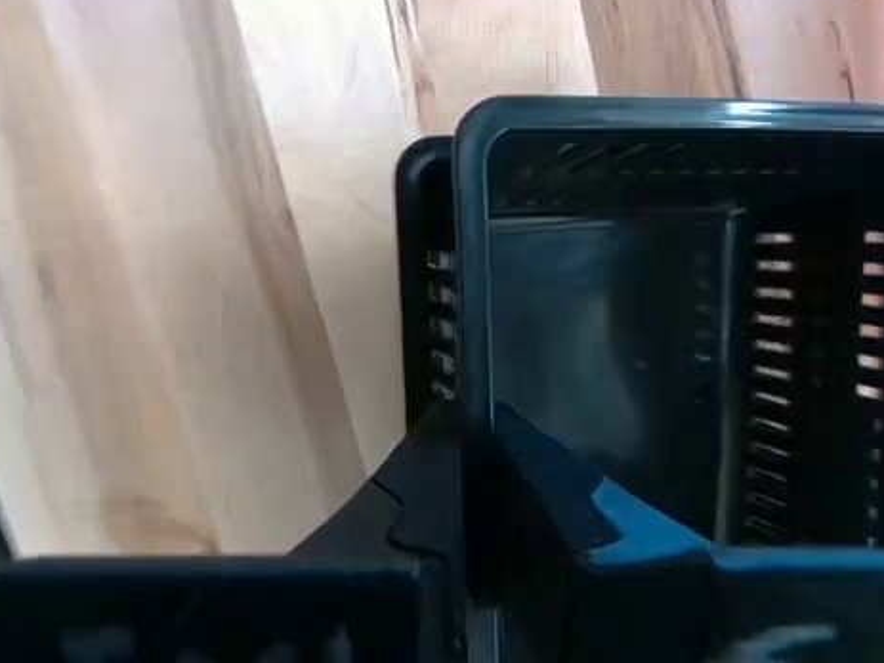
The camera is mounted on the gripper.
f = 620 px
<question>By how much should the gripper move forward to bring its tips level with the black basket at (730, 279) (inches)? Just the number.</question>
<answer>2.3</answer>
<question>Checking alignment with the black basket at (730, 279): does the arm go left or right?</question>
<answer>right</answer>
<question>In the camera on the hand, the black basket at (730, 279) is how much up or down from the gripper center line (inches)? Just the number. Use signs: + is up.</question>
<answer>+0.4</answer>
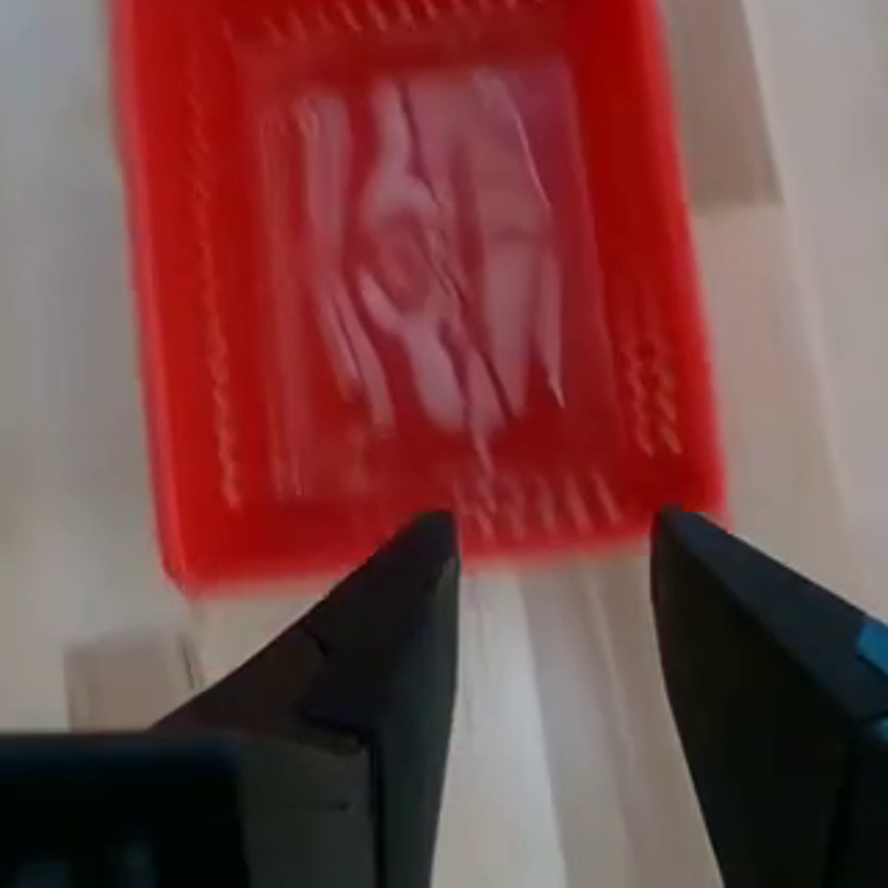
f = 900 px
<question>By how much should the gripper move forward to bring its tips level with the red basket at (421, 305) (inches)? Just the number.</question>
<answer>5.9</answer>
<question>Checking alignment with the red basket: does the arm go left or right?</question>
<answer>left</answer>
